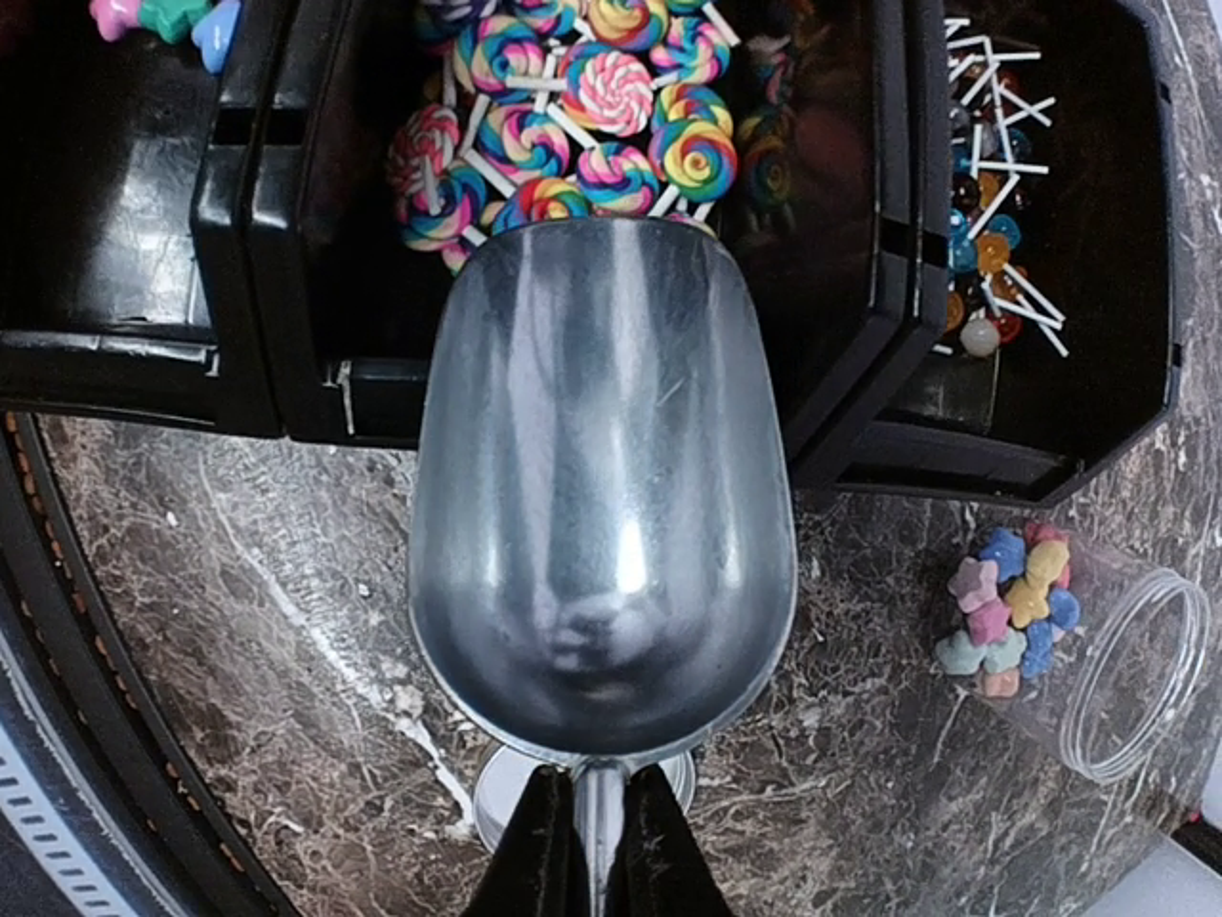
From this photo, how wide is the empty metal scoop? 57 mm
How far back from the lens is the empty metal scoop? 91 mm
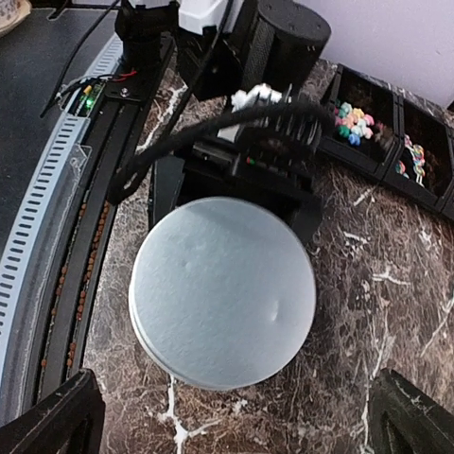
From this photo, how wide is the lid? 85 mm
How far back from the lens is the lid? 140 mm
